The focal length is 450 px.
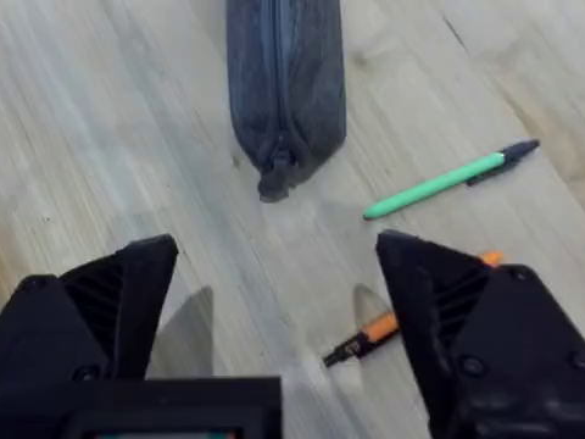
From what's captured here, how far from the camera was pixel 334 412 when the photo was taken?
29.2cm

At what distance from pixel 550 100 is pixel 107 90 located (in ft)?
1.136

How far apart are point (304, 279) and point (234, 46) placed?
16.6 cm

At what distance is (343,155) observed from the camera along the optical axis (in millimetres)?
336

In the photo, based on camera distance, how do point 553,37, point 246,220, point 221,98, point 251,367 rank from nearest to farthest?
point 251,367 < point 246,220 < point 221,98 < point 553,37

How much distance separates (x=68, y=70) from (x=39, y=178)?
3.53 inches

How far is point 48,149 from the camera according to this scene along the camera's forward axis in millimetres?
321

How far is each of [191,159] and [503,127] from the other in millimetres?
241

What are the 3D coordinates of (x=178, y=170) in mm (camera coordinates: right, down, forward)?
(-84, -36, 324)

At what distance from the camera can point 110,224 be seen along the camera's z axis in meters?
0.311

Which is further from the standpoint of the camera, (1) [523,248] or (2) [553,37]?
(2) [553,37]

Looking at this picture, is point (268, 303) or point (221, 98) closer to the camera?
point (268, 303)

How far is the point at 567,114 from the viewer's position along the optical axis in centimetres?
35.8

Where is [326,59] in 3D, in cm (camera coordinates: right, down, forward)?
(2.1, -10.3, 28.6)

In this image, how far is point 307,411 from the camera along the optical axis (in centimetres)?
29.1

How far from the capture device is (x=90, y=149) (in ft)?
1.060

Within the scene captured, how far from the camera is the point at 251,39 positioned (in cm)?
26.4
